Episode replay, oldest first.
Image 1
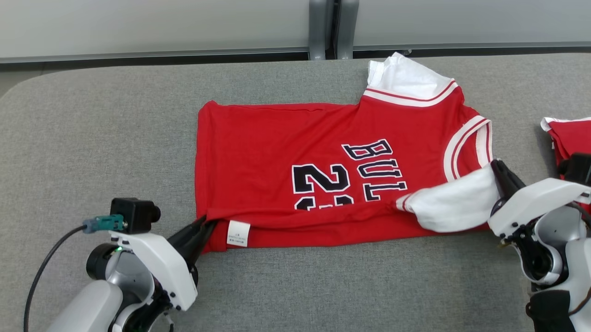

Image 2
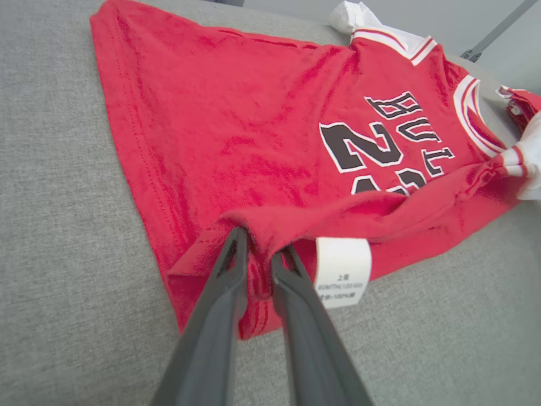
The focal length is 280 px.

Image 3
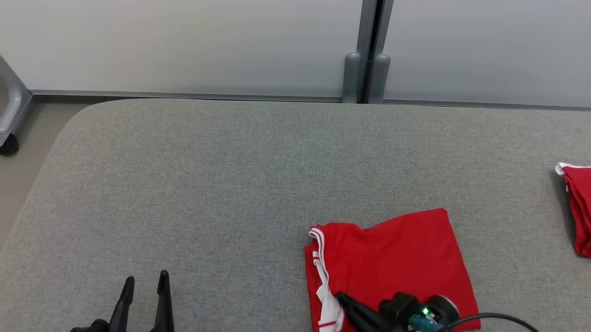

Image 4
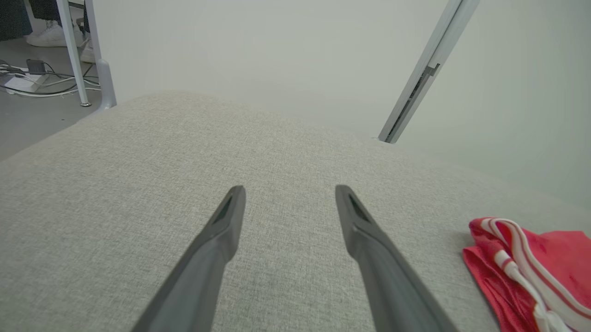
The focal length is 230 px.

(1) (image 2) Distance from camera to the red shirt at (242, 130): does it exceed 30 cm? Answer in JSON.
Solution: {"estimate": false}
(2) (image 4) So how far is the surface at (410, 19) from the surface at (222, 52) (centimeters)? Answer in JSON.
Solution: {"estimate_cm": 55.6}
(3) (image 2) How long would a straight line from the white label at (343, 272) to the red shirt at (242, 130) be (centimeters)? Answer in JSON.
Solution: {"estimate_cm": 11.9}
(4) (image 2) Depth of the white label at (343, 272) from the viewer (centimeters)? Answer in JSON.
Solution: {"estimate_cm": 11.4}
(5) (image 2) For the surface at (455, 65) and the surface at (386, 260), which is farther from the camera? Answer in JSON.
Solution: {"estimate": "surface at (455, 65)"}
